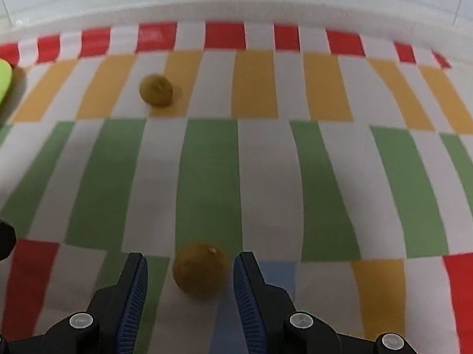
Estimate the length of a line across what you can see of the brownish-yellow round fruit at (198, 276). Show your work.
Actual size ≈ 2.6 cm
Opposite edges: (194, 295), (207, 243)
Apparent size = √((207 − 194)² + (295 − 243)²) = 54 px
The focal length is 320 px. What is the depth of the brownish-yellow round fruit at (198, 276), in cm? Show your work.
Depth = focal length × actual size ÷ apparent size = 320 × 2.6 ÷ 54 = 15.4 cm
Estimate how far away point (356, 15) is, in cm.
28.1
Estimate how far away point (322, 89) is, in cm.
25.1
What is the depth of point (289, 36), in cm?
29.8
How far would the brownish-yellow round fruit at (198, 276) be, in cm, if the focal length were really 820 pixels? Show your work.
Depth = focal length × actual size ÷ apparent size = 820 × 2.6 ÷ 54 = 39.5 cm
